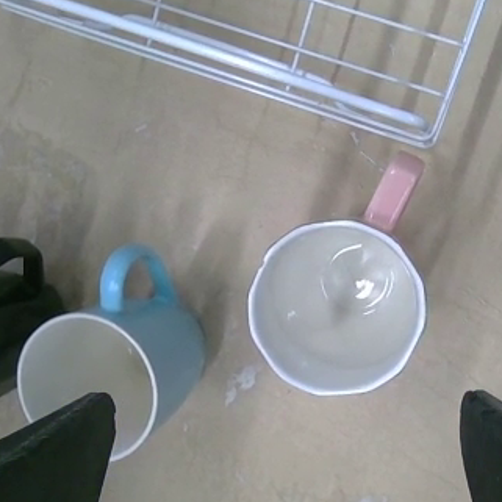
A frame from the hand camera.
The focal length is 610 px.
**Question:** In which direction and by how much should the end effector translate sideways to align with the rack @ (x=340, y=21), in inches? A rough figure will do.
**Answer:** right by 1 in

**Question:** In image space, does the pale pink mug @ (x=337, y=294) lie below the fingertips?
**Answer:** no

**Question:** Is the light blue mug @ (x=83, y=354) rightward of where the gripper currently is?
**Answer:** no

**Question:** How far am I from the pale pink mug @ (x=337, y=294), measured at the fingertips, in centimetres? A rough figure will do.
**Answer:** roughly 25 cm

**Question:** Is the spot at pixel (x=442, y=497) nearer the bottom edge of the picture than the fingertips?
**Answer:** yes

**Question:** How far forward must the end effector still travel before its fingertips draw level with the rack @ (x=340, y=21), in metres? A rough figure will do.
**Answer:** roughly 0.29 m

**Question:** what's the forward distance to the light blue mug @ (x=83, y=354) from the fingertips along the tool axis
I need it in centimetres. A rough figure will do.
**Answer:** roughly 14 cm

